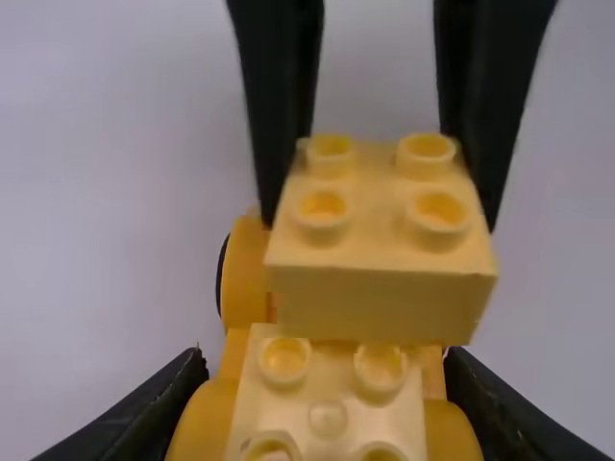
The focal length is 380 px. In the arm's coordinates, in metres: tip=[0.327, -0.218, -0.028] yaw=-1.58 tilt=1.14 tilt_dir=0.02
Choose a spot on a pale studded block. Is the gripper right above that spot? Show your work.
Pale studded block: at (327, 418)
Going straight down, the gripper lands at: (317, 370)
Error right in the image ≈ 0.003 m
Error up in the image ≈ -0.018 m
Image right, in the arm's axes = (cos(yaw), sin(yaw)) = (cos(-1.58), sin(-1.58)) = (-0.009, -1.000)
Image up, in the arm's axes = (-sin(yaw), cos(yaw)) = (1.000, -0.009)
Move = error right × image right + error up × image up = 0.003 × (-0.009, -1.000) + (-0.018) × (1.000, -0.009) = (-0.018, -0.003) m
Goal = tip + move = (0.327, -0.218) + (-0.018, -0.003) = (0.309, -0.221) m
Length of the move = √((-0.018)² + (-0.003)²) = 0.018 m
Lined up (within 0.02 m)? 0.018 < 0.02, so yes
